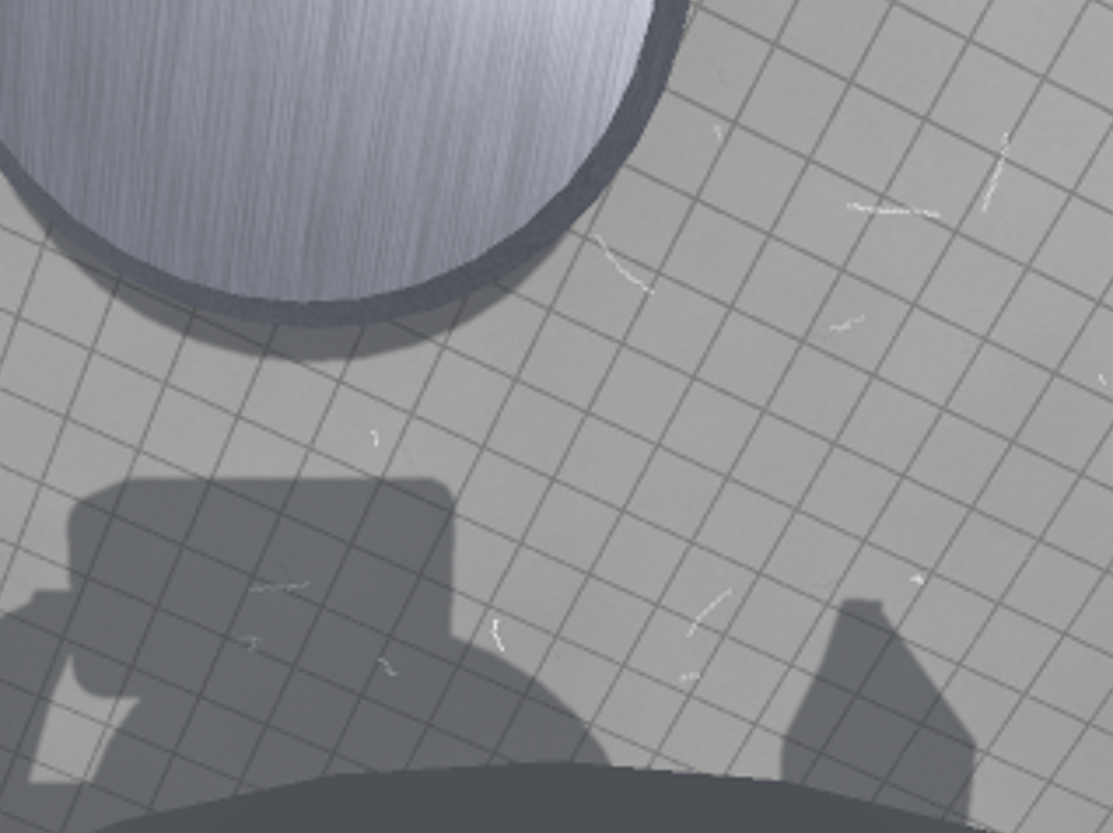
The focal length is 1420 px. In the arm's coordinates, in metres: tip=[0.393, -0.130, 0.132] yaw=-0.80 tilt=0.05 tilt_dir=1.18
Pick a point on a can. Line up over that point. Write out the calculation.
Can: at (302, 8)
Spot straight below the gripper: (572, 366)
Gap right in the image ≈ -0.029 m
Gap up in the image ≈ 0.048 m
Image right, in the arm's axes = (cos(yaw), sin(yaw)) = (cos(-0.80), sin(-0.80)) = (0.697, -0.717)
Image up, in the arm's axes = (-sin(yaw), cos(yaw)) = (0.717, 0.697)
Move = gap right × image right + gap up × image up = -0.029 × (0.697, -0.717) + 0.048 × (0.717, 0.697) = (0.014, 0.054) m
New position = tip + move = (0.393, -0.130) + (0.014, 0.054) = (0.407, -0.076) m
Distance to move = √(0.014² + 0.054²) = 0.056 m
Lined up before moving (within 0.02 m)? 0.056 ≥ 0.02, so no
